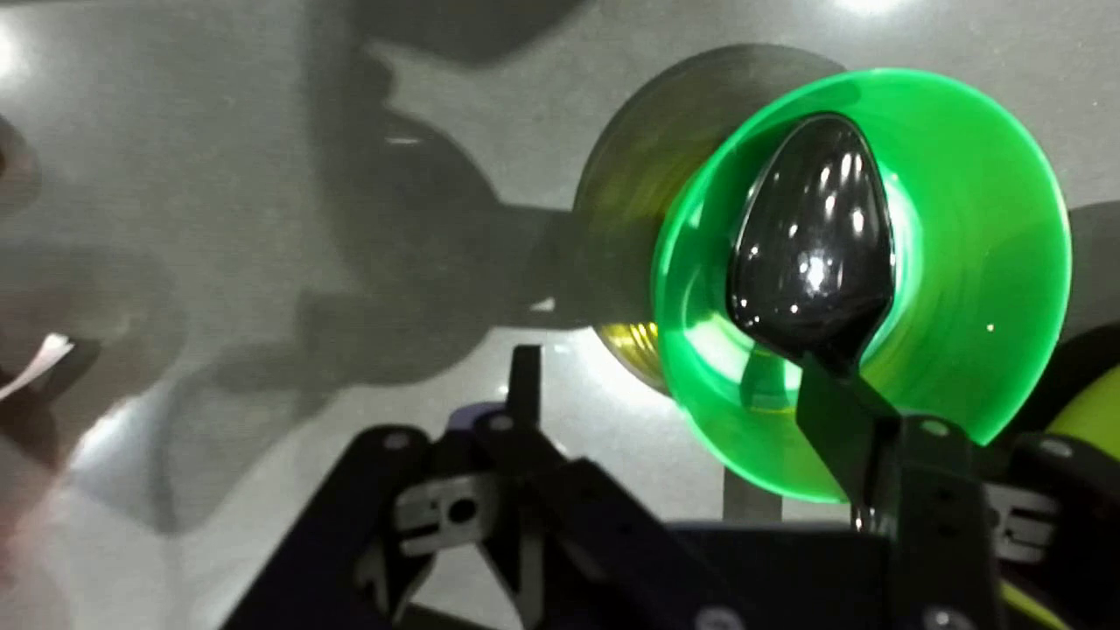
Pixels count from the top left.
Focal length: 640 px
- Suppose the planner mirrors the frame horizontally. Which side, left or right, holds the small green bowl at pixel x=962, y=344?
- left
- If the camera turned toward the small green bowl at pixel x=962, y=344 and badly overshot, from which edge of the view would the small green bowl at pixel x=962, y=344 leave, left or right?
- left
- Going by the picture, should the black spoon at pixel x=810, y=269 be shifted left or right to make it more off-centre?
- right
